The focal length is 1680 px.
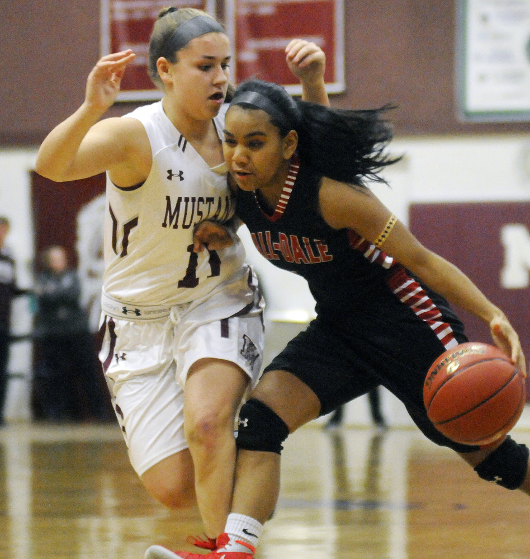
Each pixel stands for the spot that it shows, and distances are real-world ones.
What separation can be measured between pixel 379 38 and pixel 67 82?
3.35 metres

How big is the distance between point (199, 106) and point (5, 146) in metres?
12.2

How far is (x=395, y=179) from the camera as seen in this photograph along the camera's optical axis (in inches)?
631

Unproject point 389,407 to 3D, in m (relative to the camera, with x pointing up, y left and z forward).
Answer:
(-1.19, -1.16, 15.59)

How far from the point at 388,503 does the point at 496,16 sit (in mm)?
8347

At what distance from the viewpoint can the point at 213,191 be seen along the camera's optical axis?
5.70 metres

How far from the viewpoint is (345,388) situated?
19.4 ft

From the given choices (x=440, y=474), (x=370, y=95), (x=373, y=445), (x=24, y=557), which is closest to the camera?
(x=24, y=557)

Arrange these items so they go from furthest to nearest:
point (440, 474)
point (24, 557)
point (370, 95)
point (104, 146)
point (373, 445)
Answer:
1. point (370, 95)
2. point (373, 445)
3. point (440, 474)
4. point (24, 557)
5. point (104, 146)

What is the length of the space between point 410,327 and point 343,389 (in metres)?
0.35

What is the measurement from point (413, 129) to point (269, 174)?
36.3 feet

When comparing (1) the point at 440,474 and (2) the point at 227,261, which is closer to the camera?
(2) the point at 227,261

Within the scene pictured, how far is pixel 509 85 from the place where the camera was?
1602 cm

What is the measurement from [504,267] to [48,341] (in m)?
4.42

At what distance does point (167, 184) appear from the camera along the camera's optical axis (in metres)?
5.54

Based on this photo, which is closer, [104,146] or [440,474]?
[104,146]

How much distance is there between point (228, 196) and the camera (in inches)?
229

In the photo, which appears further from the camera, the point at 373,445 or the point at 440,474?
the point at 373,445

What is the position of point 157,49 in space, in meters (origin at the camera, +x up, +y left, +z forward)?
(0.78, 0.36, 5.70)

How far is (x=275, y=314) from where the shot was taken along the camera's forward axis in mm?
15516

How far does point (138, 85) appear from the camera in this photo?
17.0m

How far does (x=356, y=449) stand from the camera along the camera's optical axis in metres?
12.6

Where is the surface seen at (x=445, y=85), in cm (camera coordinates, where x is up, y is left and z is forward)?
(187, -175, 1623)
